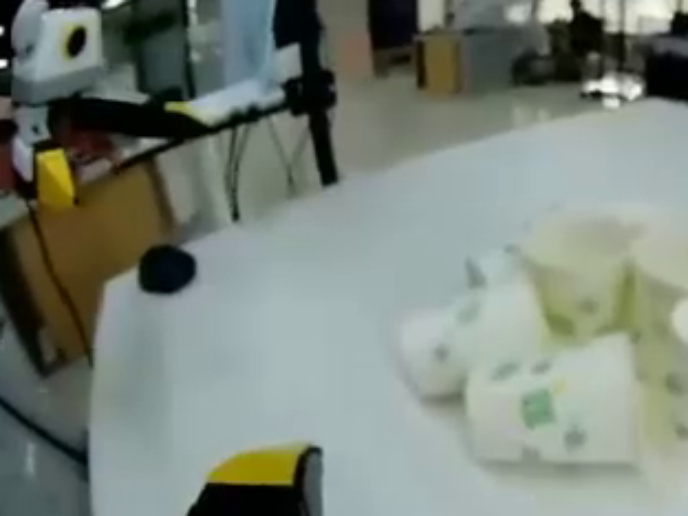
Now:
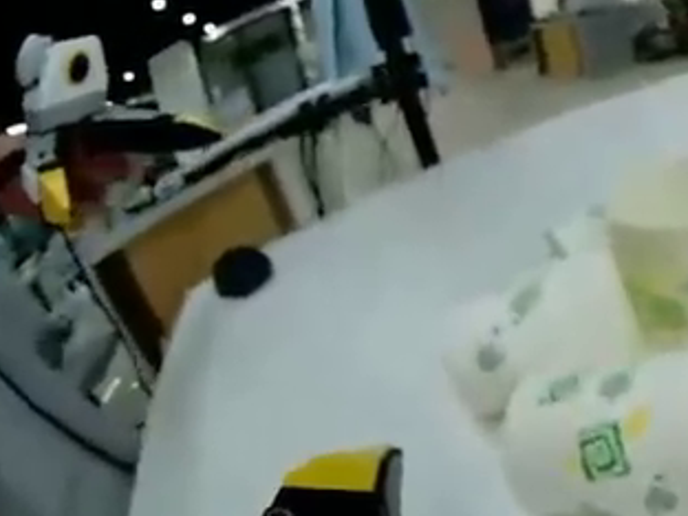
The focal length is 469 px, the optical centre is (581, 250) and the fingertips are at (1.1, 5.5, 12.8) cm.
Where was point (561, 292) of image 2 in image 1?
[494, 308]
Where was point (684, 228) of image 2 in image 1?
[577, 267]
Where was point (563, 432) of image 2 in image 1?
[510, 397]
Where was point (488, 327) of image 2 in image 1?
[440, 332]
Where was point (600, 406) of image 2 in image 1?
[535, 379]
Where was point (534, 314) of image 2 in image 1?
[475, 322]
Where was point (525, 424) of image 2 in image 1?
[481, 395]
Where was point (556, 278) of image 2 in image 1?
[491, 299]
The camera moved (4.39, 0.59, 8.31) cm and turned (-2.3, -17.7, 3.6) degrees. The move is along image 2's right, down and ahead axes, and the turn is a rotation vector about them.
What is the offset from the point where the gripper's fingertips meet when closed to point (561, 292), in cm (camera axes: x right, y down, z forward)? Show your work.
Same point in image 1: (494, 308)
Lens distortion: small
Corrected for the turn = (494, 308) rotated by (2.3, 17.7, -3.6) degrees = (643, 289)
Disparity in x = 643 - 561 = 82 px
Pixels from centre = 643 - 581 = 62 px
Depth = (focal length · move right - pixels from centre · move ahead) / disparity = (469 · 4.39 - 62 · 8.31) / 82 = (2058.91 - 515.22) / 82 = 1543.69 / 82 = 18.8 cm
Right of the camera = (x - centre x) · depth / focal length = (561 - 581) · 18.8 / 469 = -0.8 cm
Down from the camera = (y - centre y) · depth / focal length = (292 - 250) · 18.8 / 469 = 1.7 cm
From the fingertips = (right, down, depth) - fingertips = (-0.8, 1.7, 18.8) - (1.1, 5.5, 12.8) = (-1.9, -3.8, 6.0) cm
Would closing now pinch that exact spot? no
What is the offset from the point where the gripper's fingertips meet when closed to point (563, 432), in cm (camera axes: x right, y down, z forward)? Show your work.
Same point in image 1: (510, 397)
Lens distortion: small
Corrected for the turn = (510, 397) rotated by (2.3, 17.7, -3.6) degrees = (665, 377)
Disparity in x = 665 - 563 = 102 px
Pixels from centre = 665 - 581 = 84 px
Depth = (focal length · move right - pixels from centre · move ahead) / disparity = (469 · 4.39 - 84 · 8.31) / 102 = (2058.91 - 698.04) / 102 = 1360.87 / 102 = 13.3 cm
Right of the camera ≈ -0.5 cm
Down from the camera ≈ 5.5 cm
From the fingertips = (right, down, depth) - fingertips = (-0.5, 5.5, 13.3) - (1.1, 5.5, 12.8) = (-1.6, 0.0, 0.5) cm
Would closing now pinch that exact spot? maybe
